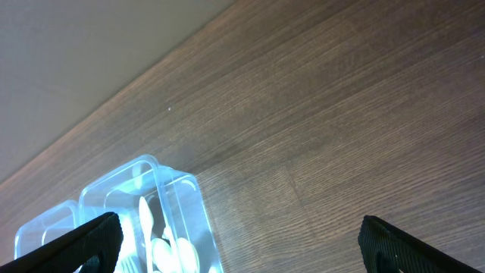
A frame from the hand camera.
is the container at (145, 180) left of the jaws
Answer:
yep
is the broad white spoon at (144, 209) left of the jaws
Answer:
yep
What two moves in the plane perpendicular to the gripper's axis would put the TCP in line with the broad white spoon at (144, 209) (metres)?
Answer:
left: 0.152 metres, down: 0.193 metres
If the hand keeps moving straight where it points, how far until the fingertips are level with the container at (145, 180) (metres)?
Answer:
approximately 0.231 metres
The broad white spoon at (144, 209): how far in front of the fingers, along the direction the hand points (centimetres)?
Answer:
approximately 22.7 centimetres
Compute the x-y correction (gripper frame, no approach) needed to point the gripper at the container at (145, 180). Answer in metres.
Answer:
left: 0.142 metres, down: 0.141 metres
